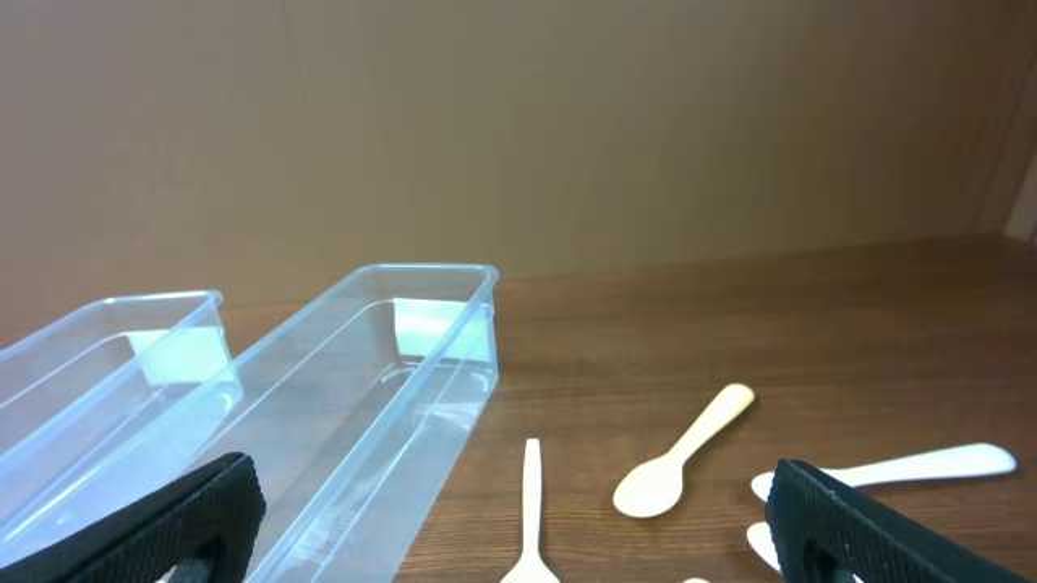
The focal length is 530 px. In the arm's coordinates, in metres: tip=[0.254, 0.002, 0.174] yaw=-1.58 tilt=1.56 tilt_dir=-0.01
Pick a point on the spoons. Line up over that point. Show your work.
Spoons: pixel (682, 452)
Where the gripper would land: below the image
Offset right in the image ≈ 0.087 m
Offset up in the image ≈ 0.187 m
Image right, in the arm's axes = (cos(yaw), sin(yaw)) = (cos(-1.58), sin(-1.58)) = (-0.009, -1.000)
Image up, in the arm's axes = (-sin(yaw), cos(yaw)) = (1.000, -0.009)
Move = offset right × image right + offset up × image up = 0.087 × (-0.009, -1.000) + 0.187 × (1.000, -0.009) = (0.186, -0.089) m
Target = tip + move = (0.254, 0.002) + (0.186, -0.089) = (0.440, -0.087) m
Length of the move = √(0.186² + (-0.089)²) = 0.206 m
Already lined up (within 0.02 m)? 0.206 ≥ 0.02, so no
